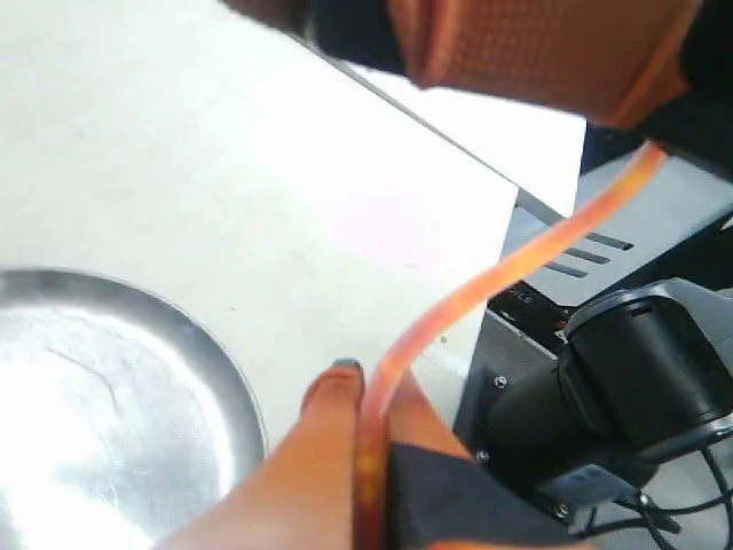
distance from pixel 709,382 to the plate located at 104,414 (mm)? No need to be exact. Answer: 325 mm
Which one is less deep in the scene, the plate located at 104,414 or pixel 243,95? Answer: The plate located at 104,414
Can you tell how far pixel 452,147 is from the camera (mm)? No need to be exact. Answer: 634 mm
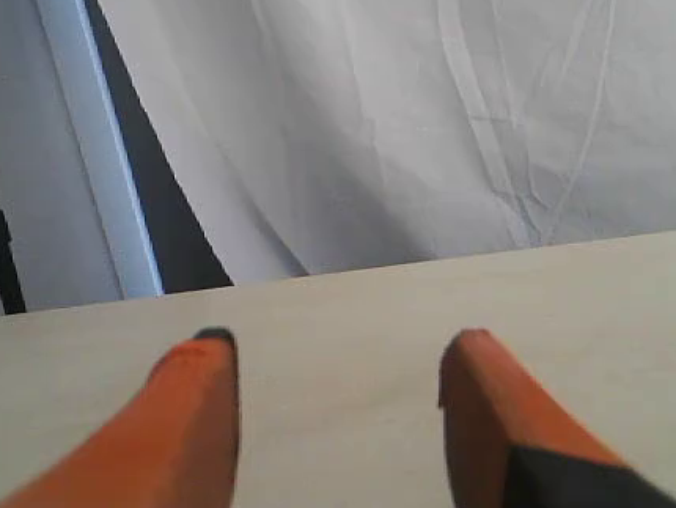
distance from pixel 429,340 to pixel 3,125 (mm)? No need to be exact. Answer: 657 mm
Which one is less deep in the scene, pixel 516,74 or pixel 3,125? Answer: Pixel 516,74
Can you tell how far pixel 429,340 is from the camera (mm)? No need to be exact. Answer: 559 mm
